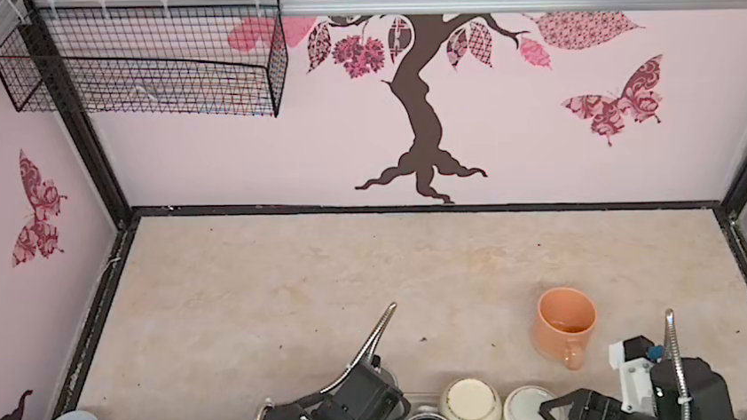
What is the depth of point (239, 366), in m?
1.023
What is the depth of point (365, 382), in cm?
68.2
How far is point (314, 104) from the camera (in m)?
1.121
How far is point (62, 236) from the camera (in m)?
1.065
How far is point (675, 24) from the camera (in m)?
1.020
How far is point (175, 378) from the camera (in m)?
0.999
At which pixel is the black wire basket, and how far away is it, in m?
(99, 44), 0.973 m
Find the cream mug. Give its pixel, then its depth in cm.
(475, 403), 87.5 cm
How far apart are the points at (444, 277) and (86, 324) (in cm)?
63.2
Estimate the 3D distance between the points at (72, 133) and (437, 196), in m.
0.657
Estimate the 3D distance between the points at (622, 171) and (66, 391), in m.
1.056
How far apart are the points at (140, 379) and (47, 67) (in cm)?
49.3
